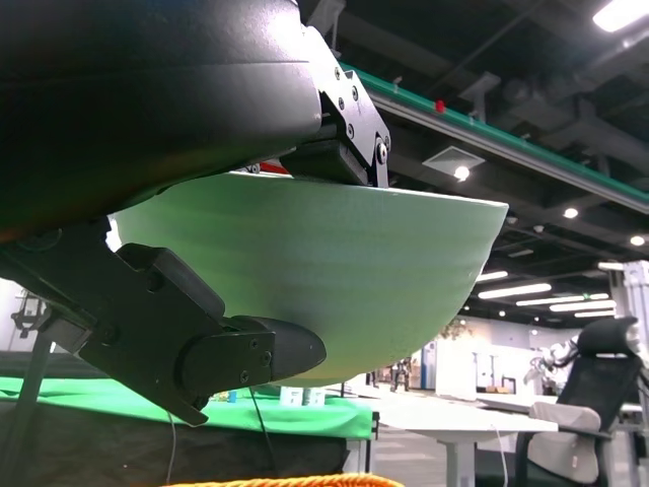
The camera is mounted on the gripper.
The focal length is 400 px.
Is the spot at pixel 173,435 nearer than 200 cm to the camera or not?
Yes
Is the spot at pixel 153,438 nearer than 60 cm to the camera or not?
No
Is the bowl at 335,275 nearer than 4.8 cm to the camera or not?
No
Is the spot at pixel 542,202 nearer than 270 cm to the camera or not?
No
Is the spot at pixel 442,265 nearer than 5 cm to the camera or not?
No
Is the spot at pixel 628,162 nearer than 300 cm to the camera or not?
No
